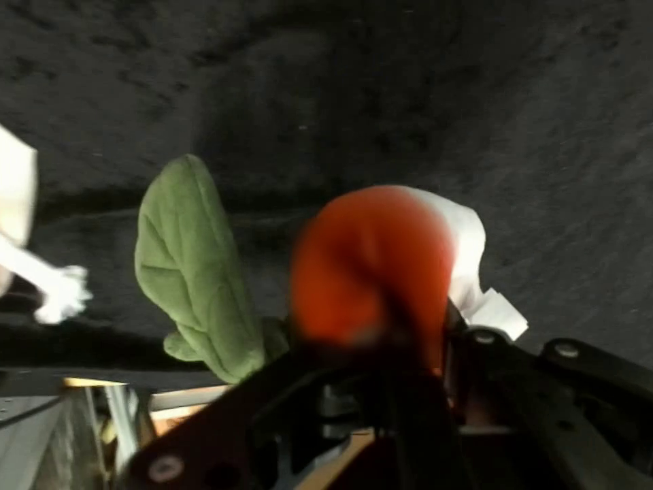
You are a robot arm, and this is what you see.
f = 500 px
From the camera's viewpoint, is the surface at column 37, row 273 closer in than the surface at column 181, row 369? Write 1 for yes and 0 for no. 1
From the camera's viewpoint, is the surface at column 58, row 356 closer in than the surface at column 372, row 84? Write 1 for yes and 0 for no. 0
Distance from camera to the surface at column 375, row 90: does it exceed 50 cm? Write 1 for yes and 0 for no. 0
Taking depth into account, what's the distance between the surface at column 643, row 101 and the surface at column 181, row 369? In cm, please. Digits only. 35.3
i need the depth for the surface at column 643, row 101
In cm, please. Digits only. 30.1
